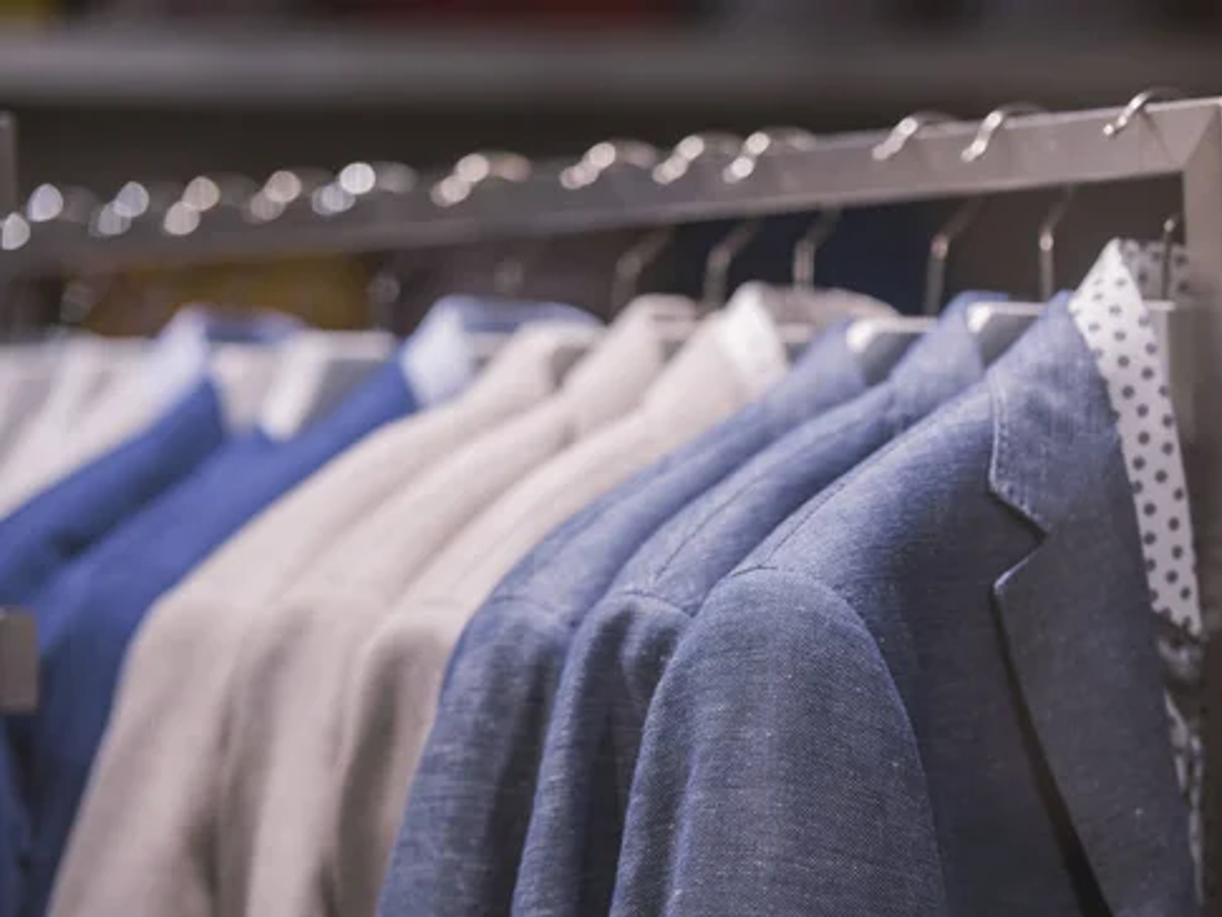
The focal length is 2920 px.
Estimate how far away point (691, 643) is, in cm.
119.5
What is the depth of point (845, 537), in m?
1.204
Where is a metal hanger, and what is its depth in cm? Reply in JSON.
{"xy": [752, 225], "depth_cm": 156.9}
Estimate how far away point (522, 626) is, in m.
1.274
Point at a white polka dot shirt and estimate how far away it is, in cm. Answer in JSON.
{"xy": [1167, 474], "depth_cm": 129.4}
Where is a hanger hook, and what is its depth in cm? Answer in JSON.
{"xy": [968, 205], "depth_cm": 139.3}
